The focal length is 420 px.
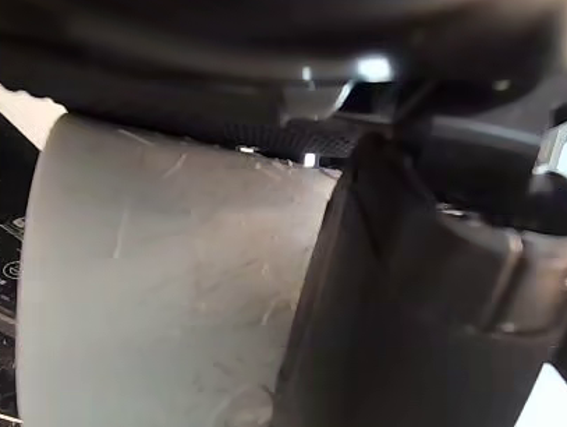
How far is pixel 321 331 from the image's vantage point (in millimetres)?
60

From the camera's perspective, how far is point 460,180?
2.23 inches

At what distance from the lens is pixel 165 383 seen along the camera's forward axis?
3.01 inches

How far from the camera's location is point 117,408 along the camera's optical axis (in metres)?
0.075

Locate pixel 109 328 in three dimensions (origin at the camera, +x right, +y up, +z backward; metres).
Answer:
(-0.031, -0.021, -0.074)

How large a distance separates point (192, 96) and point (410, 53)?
3.0 centimetres

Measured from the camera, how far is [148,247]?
0.254ft

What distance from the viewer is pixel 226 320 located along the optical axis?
0.079 meters

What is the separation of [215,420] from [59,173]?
5.4cm

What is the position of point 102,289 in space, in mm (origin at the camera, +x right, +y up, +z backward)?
(-32, -14, -75)

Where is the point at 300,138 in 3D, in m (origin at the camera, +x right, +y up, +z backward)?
(0.003, 0.012, -0.073)

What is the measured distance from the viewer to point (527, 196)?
0.187ft

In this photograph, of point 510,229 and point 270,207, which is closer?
point 510,229

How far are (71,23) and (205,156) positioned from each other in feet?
0.118

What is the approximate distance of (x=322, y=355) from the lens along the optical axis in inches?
2.35

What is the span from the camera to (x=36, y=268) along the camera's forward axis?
0.072m

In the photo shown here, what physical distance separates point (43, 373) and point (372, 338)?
5.8 centimetres

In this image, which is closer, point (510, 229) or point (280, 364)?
point (510, 229)

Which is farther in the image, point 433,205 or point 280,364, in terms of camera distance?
point 280,364

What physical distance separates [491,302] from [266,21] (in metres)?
0.041
